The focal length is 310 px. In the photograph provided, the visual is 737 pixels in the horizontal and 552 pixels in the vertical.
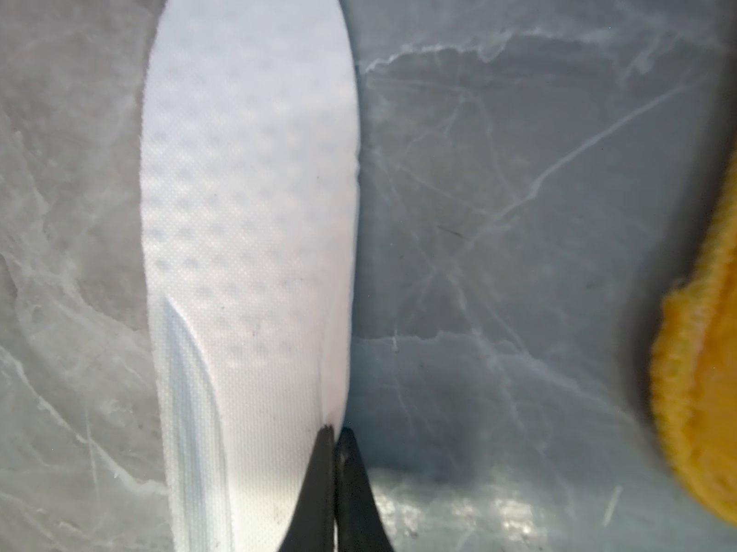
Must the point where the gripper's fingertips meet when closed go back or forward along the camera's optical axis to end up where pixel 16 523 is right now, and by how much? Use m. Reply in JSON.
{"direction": "forward", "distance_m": 0.022}

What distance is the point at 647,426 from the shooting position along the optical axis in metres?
0.095

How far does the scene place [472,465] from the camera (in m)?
0.100

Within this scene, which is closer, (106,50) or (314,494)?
(314,494)

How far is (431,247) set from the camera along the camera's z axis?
9.7 cm

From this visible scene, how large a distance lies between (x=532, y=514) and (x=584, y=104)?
11.2 centimetres

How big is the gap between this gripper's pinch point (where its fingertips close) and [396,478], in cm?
2.3

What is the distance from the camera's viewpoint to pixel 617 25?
9.0 centimetres

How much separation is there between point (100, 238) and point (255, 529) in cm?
11.4

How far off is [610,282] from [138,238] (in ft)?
0.501

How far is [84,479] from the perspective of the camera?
0.113m

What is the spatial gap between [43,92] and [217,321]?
0.365ft

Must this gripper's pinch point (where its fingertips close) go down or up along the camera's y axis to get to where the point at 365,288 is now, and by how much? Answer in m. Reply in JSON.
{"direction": "up", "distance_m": 0.045}

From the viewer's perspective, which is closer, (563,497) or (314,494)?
(314,494)

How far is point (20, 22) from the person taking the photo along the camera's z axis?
0.105m

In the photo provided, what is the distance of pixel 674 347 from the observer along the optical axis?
0.083 metres

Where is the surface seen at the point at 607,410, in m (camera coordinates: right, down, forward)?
(0.067, 0.035, 0.096)

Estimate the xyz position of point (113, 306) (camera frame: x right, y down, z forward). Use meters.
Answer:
(-0.097, 0.011, 0.108)

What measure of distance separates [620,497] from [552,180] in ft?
0.282

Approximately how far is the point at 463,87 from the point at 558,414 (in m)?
0.094

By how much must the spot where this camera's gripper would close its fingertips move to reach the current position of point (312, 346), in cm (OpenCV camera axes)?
(-0.8, -2.8, 0.2)

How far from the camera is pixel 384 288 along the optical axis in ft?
0.326

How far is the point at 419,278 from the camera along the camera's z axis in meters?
0.098

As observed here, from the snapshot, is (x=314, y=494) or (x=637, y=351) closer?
(x=314, y=494)

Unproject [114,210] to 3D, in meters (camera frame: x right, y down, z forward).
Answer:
(-0.095, -0.023, 0.106)
